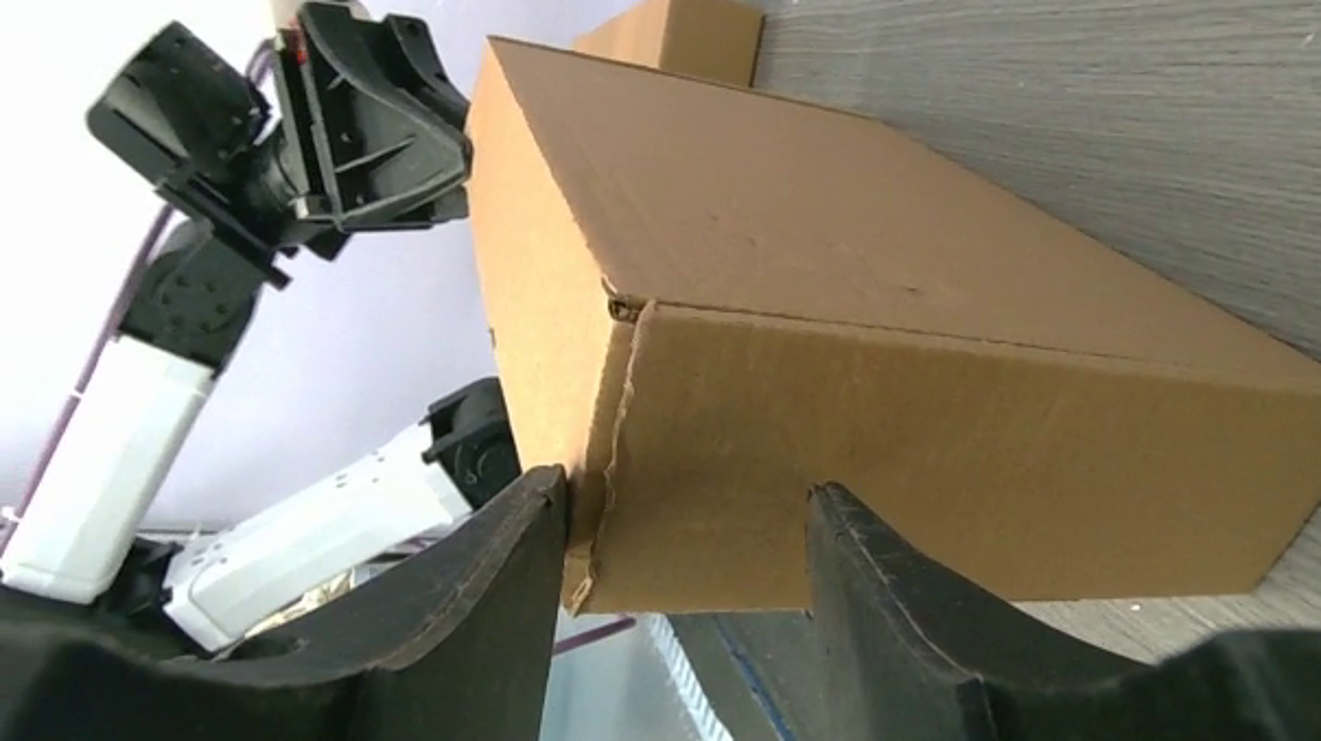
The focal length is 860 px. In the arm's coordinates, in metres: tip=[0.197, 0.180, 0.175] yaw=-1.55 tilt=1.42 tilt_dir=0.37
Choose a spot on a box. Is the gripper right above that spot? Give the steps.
Box: at (755, 300)
Going straight down, the gripper lands at: (1169, 529)
Error right in the image ≈ 0.024 m (as if seen from straight overhead; perspective puts the point's pixel left of the landing spot)
Error up in the image ≈ 0.026 m
Image right, in the arm's axes = (cos(yaw), sin(yaw)) = (cos(-1.55), sin(-1.55)) = (0.021, -1.000)
Image up, in the arm's axes = (-sin(yaw), cos(yaw)) = (1.000, 0.021)
Move = error right * image right + error up * image up = 0.024 * (0.021, -1.000) + 0.026 * (1.000, 0.021) = (0.027, -0.023) m
Target = tip + move = (0.197, 0.180) + (0.027, -0.023) = (0.224, 0.157) m
Distance to move = sqrt(0.027^2 + (-0.023)^2) = 0.035 m
Lined up (within 0.02 m)? 0.035 >= 0.02, so no
